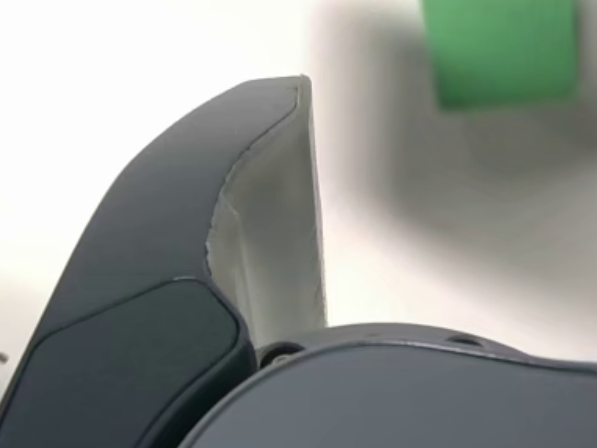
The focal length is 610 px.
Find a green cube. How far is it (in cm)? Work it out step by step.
Position in the image: (500, 22)
Opposite edges: (426, 34), (577, 13)
Size in the image = sqrt((577 - 426)^2 + (34 - 13)^2) = 152 px
Actual size: about 4.0 cm
Distance = focal length * actual size / size in the image = 610 * 4.0 / 152 = 16.1 cm
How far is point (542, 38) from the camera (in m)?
0.169
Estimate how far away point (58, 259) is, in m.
0.317
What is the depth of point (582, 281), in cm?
25.1
